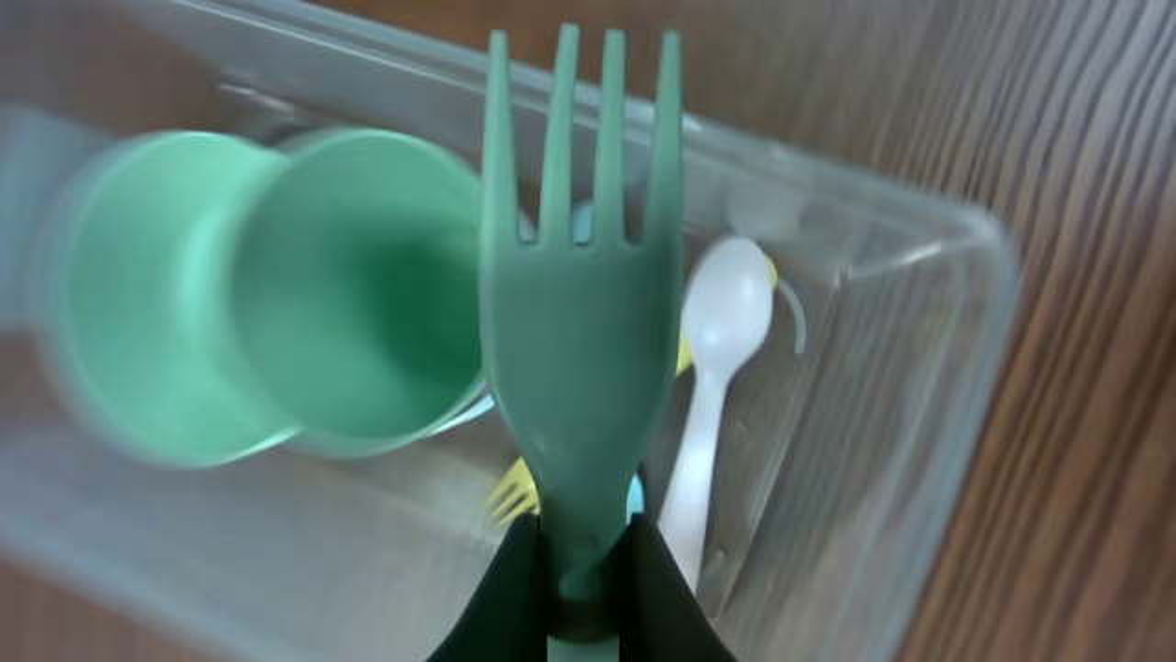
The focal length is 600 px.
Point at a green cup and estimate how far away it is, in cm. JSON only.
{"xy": [263, 296], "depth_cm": 15.3}
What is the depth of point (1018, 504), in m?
0.232
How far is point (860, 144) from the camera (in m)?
0.235
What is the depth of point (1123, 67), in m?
0.219
